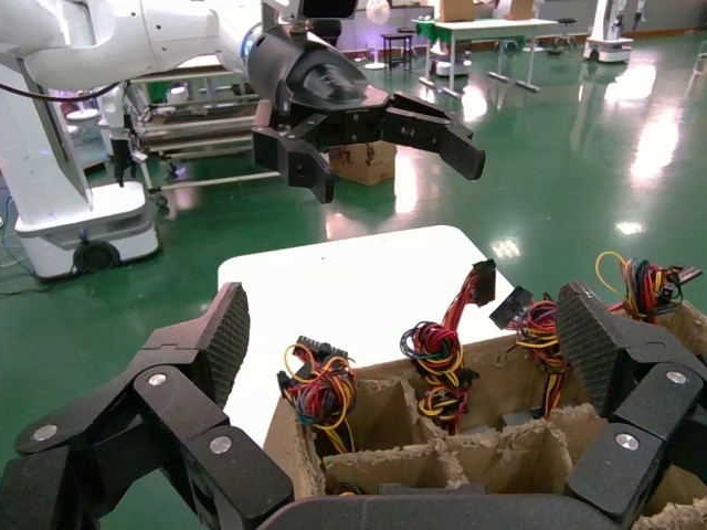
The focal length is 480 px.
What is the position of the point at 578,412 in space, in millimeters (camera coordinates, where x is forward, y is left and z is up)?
(387, -185, -121)

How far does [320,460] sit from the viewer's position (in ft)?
1.189

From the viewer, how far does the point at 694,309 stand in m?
0.454

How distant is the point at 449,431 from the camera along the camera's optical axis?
42.3 centimetres

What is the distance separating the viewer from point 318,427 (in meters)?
0.386

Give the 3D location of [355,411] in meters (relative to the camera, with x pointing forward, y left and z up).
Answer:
(0.424, -0.002, -0.129)

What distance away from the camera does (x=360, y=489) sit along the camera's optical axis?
36.1cm

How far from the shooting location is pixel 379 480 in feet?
1.189

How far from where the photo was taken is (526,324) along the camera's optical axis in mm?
409

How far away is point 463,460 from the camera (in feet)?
1.208

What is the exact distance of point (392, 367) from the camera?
419 millimetres
